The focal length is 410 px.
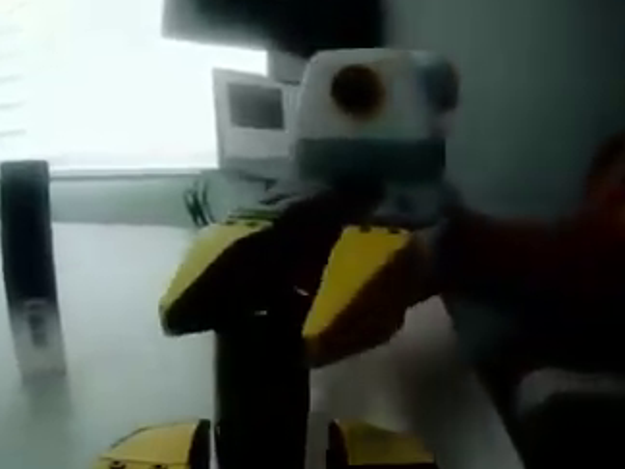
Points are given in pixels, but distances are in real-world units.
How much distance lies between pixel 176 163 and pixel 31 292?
44.67 inches

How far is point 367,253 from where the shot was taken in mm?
116

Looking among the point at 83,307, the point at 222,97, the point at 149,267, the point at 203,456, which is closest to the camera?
the point at 203,456

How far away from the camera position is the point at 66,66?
1.240 meters

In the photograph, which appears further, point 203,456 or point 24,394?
point 24,394

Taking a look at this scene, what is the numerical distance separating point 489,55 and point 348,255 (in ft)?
3.973

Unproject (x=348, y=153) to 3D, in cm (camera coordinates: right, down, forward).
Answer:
(1.8, -4.1, 20.3)

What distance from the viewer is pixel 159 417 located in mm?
173

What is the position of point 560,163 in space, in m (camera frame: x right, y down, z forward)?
(0.769, -0.224, 1.075)

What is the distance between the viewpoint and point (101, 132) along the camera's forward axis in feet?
4.131

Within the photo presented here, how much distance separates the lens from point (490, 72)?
42.06 inches

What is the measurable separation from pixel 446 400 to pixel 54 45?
5.566 feet

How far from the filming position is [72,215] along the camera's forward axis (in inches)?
50.50

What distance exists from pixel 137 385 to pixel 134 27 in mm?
1382

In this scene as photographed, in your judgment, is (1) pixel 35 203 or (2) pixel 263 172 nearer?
(1) pixel 35 203

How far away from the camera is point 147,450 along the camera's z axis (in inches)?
3.35

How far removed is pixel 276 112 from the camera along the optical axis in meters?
1.065
